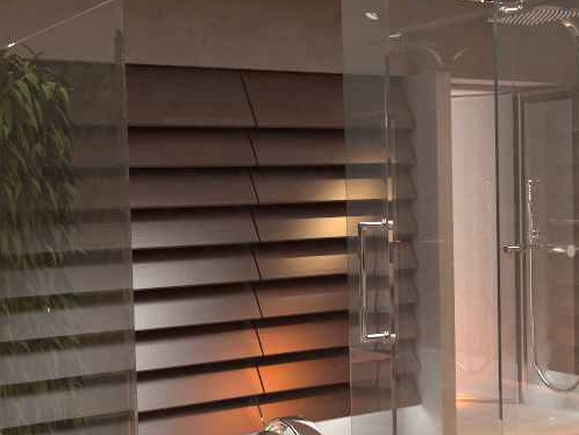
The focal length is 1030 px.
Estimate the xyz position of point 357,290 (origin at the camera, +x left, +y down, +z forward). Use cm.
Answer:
(-26, 28, 394)

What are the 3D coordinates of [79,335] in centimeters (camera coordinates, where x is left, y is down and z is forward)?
(43, 24, 213)

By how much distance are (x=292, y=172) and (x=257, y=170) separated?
0.65ft

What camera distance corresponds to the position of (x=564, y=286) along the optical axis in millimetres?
3560

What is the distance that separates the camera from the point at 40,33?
209cm

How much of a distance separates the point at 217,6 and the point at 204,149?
2.31 feet

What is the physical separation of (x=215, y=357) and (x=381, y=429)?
1.64 metres

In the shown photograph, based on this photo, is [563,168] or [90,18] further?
[563,168]

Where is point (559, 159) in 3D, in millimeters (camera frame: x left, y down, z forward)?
(-936, -199, 3539)

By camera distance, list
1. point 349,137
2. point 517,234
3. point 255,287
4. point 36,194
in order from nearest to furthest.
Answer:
point 36,194, point 517,234, point 349,137, point 255,287

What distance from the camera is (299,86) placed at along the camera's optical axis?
211 inches

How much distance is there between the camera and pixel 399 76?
4.28 meters

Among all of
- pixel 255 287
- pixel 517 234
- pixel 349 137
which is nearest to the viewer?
pixel 517 234

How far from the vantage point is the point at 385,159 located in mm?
3312

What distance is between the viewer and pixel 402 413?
170 inches

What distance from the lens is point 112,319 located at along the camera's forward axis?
2.17 m

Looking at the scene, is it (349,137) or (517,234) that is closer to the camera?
(517,234)

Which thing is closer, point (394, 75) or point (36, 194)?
point (36, 194)

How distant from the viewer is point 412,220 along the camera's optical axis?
4.32 metres

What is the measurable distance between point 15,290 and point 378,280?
1.66 meters

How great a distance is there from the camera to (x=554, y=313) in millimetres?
3536

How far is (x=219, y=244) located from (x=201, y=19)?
1.09 meters

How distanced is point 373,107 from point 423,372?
138cm
